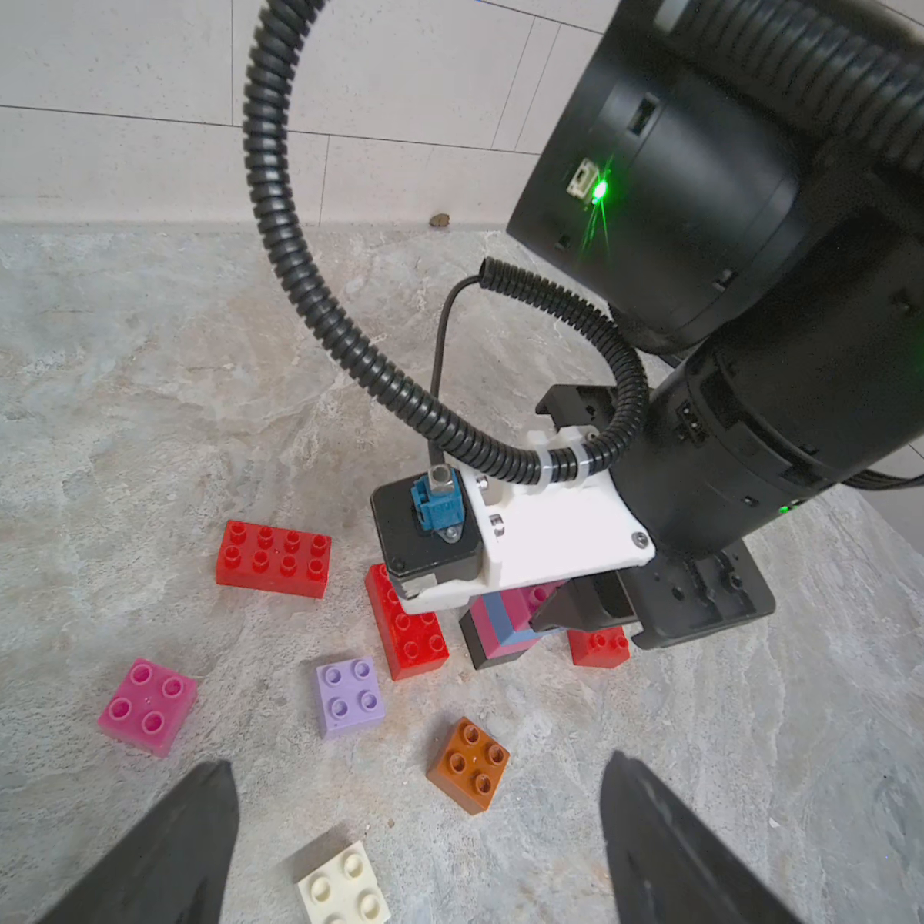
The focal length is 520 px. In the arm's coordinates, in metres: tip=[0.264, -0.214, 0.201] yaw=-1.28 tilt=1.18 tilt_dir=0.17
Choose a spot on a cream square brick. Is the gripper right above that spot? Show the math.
Cream square brick: at (344, 883)
Where the gripper would land: (308, 871)
Offset right in the picture ~ 0.016 m
Offset up in the picture ~ -0.004 m
Picture right, in the arm's axes = (cos(yaw), sin(yaw)) = (cos(-1.28), sin(-1.28)) = (0.287, -0.958)
Picture up, in the arm's axes = (-sin(yaw), cos(yaw)) = (0.958, 0.287)
Move = offset right * picture right + offset up * picture up = 0.016 * (0.287, -0.958) + (-0.004) * (0.958, 0.287) = (0.001, -0.016) m
Goal = tip + move = (0.264, -0.214) + (0.001, -0.016) = (0.265, -0.230) m
Distance to move = sqrt(0.001**2 + (-0.016)**2) = 0.016 m
Lined up (within 0.02 m)? 0.016 < 0.02, so yes
